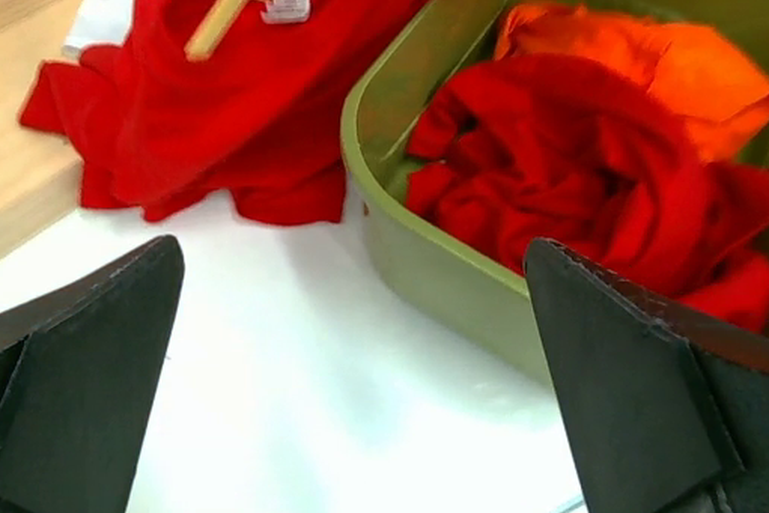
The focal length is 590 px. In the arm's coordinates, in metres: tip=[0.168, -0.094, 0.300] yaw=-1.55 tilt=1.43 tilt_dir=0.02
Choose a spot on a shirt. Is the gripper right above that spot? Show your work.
Shirt: at (229, 97)
Spot straight below the gripper: (344, 433)
Gap right in the picture ≈ -0.076 m
Gap up in the picture ≈ 0.162 m
Picture right, in the arm's axes = (cos(yaw), sin(yaw)) = (cos(-1.55), sin(-1.55)) = (0.021, -1.000)
Picture up, in the arm's axes = (-sin(yaw), cos(yaw)) = (1.000, 0.021)
Move = gap right · picture right + gap up · picture up = -0.076 · (0.021, -1.000) + 0.162 · (1.000, 0.021) = (0.160, 0.079) m
Goal = tip + move = (0.168, -0.094) + (0.160, 0.079) = (0.328, -0.015) m
Distance to move = √(0.160² + 0.079²) = 0.178 m
Lined up (within 0.02 m)? 0.178 ≥ 0.02, so no
